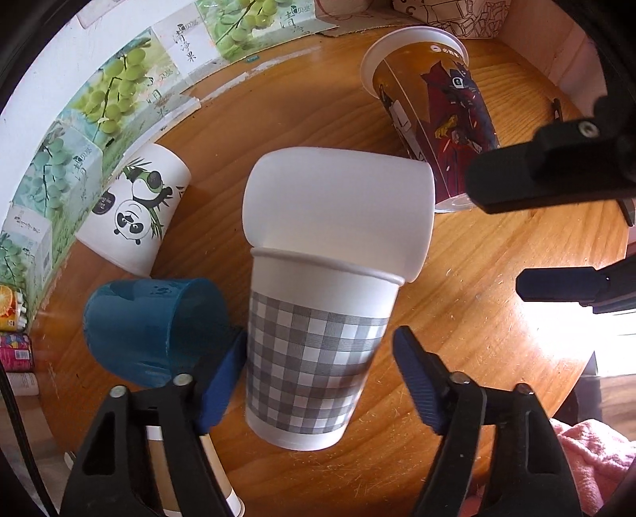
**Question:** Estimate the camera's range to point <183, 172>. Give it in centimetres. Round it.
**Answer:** About 14cm.

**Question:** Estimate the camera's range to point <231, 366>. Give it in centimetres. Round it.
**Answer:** About 9cm.

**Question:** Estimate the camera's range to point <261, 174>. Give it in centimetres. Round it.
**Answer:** About 11cm.

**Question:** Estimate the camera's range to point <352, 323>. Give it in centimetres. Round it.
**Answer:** About 8cm.

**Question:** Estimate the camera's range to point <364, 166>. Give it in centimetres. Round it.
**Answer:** About 10cm.

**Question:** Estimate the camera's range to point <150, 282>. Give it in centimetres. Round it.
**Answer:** About 11cm.

